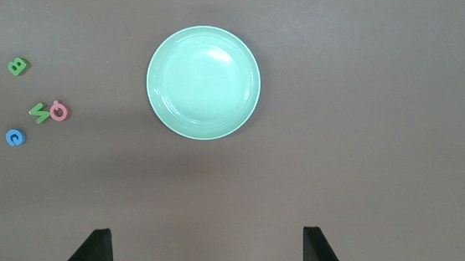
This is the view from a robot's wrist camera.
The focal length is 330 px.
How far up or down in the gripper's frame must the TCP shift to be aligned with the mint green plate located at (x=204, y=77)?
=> 8.0 cm up
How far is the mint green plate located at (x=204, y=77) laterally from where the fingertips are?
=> 3.0 cm to the left
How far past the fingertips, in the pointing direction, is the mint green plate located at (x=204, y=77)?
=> about 43.2 cm
